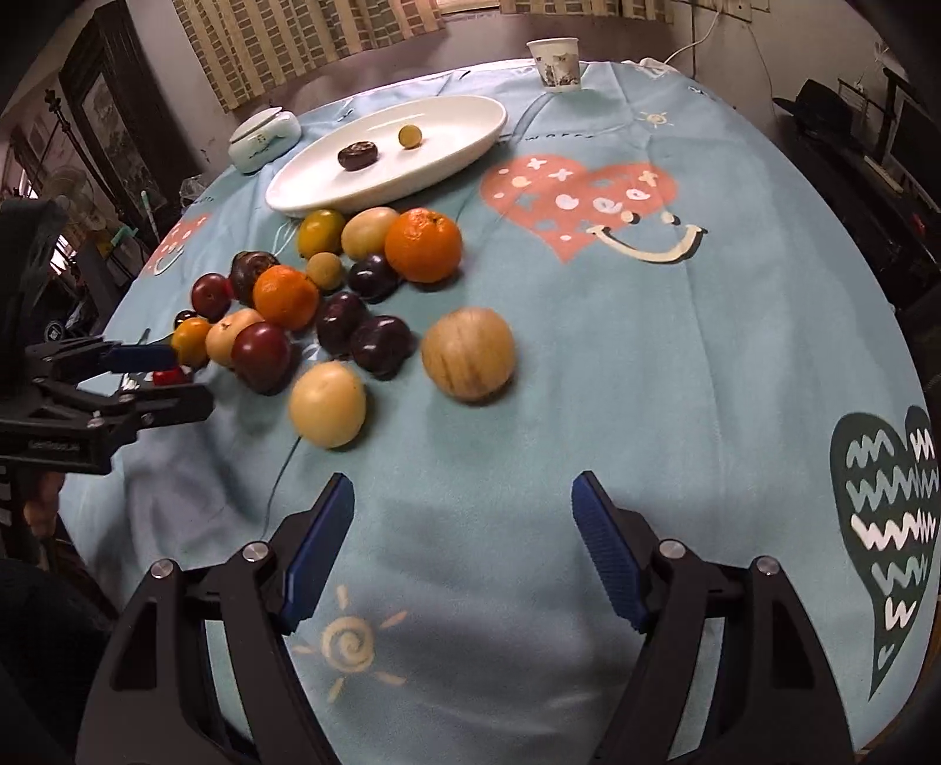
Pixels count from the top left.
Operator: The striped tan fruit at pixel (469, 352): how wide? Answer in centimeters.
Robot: About 4.0 cm, judging by the image.
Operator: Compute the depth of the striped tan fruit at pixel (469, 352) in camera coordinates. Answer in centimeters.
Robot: Around 14.4 cm.
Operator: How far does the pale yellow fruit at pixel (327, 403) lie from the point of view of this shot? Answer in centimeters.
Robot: It's about 15.0 cm away.
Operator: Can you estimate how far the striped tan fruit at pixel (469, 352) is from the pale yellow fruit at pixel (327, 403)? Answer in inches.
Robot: About 2.6 in apart.
